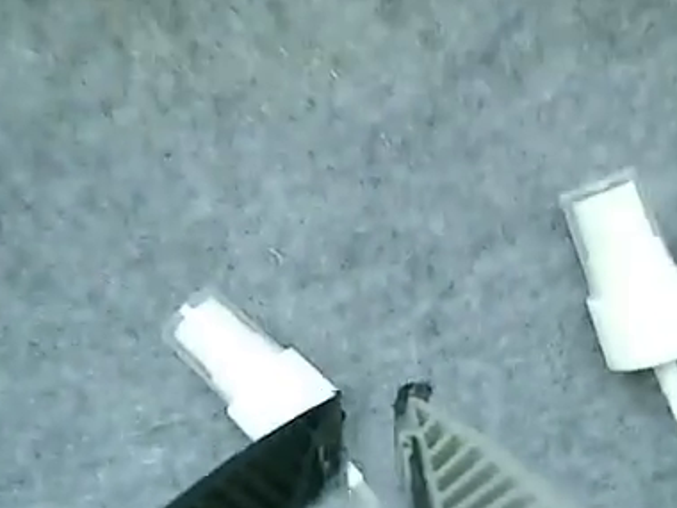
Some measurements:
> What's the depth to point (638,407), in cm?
18.5cm
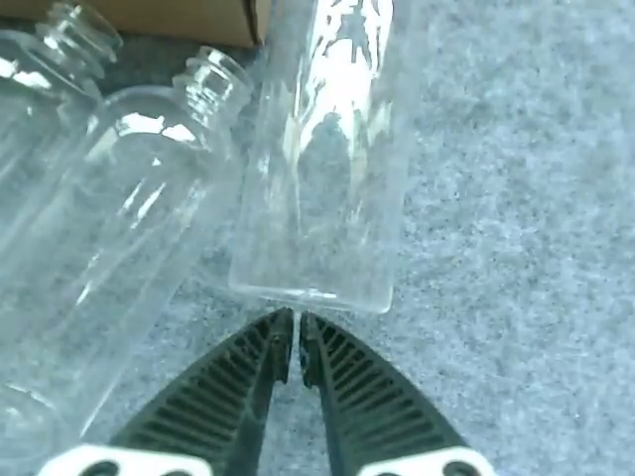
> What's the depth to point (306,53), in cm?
14.7cm
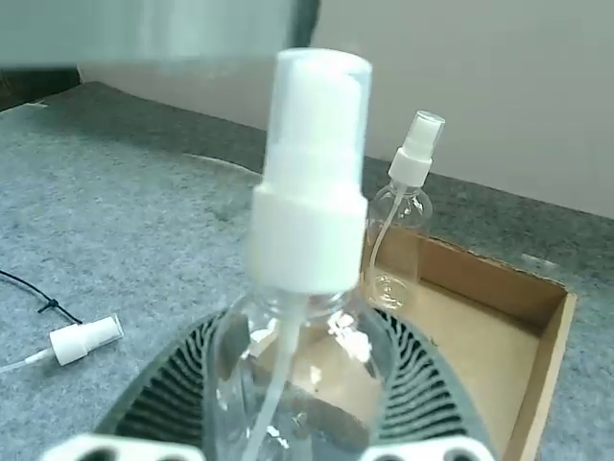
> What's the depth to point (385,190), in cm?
28.4cm
